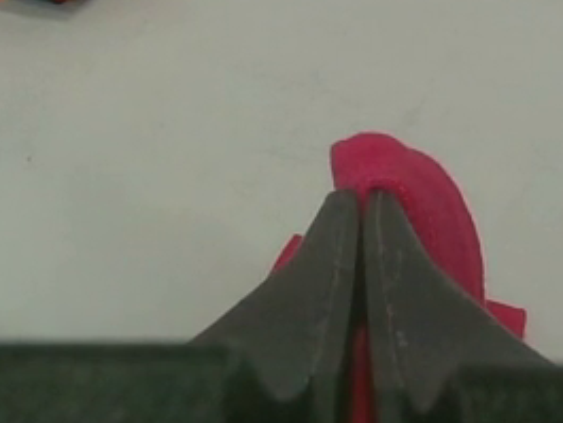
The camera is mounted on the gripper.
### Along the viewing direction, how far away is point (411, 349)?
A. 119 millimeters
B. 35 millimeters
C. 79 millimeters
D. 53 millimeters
C

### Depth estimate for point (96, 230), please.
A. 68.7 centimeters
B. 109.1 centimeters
A

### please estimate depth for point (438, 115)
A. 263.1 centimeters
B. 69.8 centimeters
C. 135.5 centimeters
B

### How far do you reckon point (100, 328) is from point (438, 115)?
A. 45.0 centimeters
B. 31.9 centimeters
B

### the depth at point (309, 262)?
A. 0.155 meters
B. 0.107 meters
B

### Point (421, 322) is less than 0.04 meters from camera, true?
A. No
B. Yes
A

